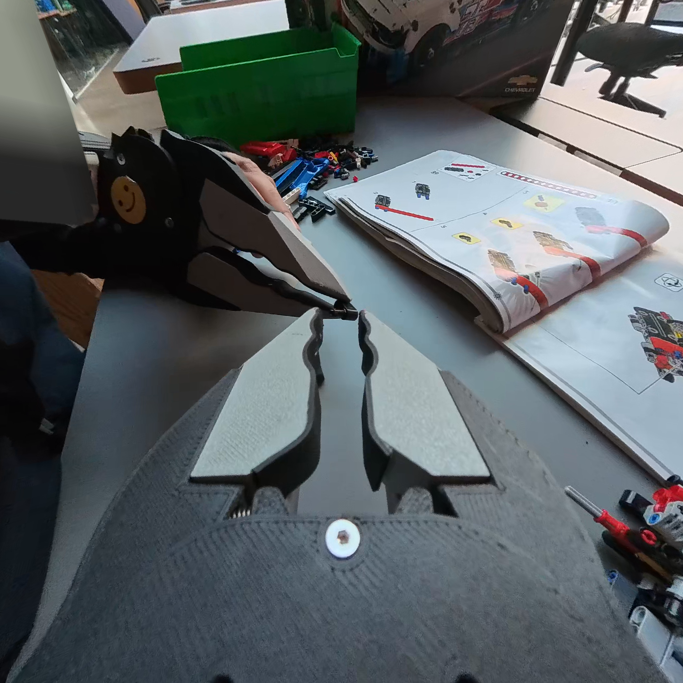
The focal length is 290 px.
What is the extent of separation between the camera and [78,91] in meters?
3.671

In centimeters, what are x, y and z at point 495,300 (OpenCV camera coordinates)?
(10.8, -2.8, 20.0)

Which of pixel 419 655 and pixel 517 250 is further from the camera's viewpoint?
pixel 517 250

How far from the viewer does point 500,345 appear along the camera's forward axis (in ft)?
0.698

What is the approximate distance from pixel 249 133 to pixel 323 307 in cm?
43.5

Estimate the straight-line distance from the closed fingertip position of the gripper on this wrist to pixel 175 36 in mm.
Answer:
1095

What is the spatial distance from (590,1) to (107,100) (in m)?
4.627

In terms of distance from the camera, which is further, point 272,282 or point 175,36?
point 175,36

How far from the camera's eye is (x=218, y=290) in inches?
7.09

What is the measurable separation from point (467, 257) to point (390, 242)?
79mm

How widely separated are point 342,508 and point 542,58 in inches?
27.46

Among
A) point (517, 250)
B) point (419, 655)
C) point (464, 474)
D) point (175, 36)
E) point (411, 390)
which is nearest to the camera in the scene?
point (419, 655)

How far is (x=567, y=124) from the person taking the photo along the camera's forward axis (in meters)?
0.423

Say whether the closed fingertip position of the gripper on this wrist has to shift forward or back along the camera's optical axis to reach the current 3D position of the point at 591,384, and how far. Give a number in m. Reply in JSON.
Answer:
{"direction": "forward", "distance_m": 0.031}

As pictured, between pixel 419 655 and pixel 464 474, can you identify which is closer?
pixel 419 655

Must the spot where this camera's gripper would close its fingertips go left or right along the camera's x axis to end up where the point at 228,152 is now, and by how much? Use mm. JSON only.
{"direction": "left", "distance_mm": 83}

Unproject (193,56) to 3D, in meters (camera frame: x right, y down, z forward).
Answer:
(-0.261, -0.503, 0.506)

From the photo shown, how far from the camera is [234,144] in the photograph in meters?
0.457

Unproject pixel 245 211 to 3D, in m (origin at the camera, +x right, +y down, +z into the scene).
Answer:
(-0.052, -0.071, 0.156)

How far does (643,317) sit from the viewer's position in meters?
0.210

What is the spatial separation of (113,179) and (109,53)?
642.8 cm

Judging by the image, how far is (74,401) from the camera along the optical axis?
0.217 metres

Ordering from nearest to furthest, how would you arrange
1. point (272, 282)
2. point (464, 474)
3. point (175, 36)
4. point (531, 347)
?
point (464, 474), point (272, 282), point (531, 347), point (175, 36)

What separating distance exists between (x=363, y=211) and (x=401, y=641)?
1.037 feet

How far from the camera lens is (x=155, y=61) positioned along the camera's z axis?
54.0cm

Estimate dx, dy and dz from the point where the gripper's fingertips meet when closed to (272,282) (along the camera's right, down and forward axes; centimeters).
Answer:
(-4.1, -2.1, 1.8)

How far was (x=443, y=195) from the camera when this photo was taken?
1.056 feet
